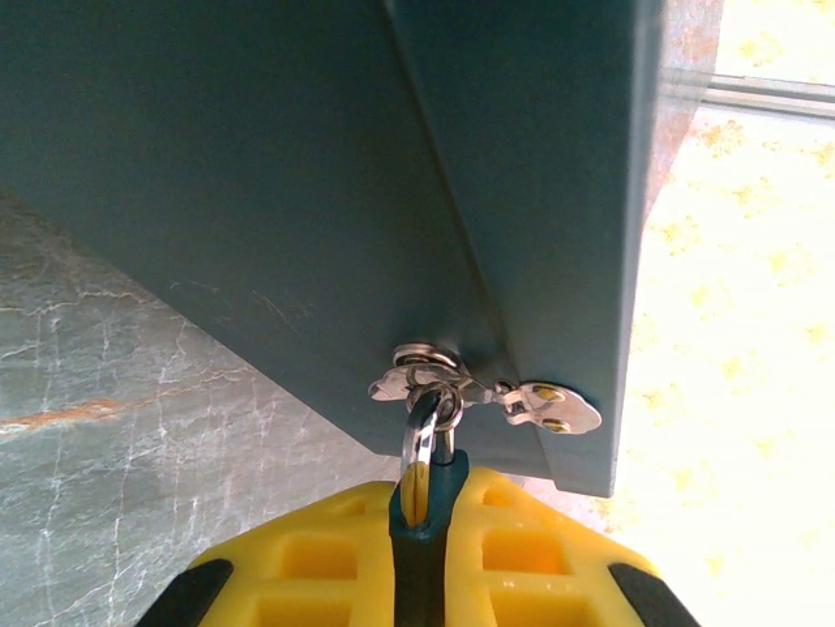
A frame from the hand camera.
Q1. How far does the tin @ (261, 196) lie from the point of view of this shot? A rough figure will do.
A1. ~65 millimetres

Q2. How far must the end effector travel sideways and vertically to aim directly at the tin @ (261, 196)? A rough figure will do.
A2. 20 millimetres left and 57 millimetres up

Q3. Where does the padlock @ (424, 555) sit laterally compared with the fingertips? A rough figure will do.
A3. 1 millimetre right

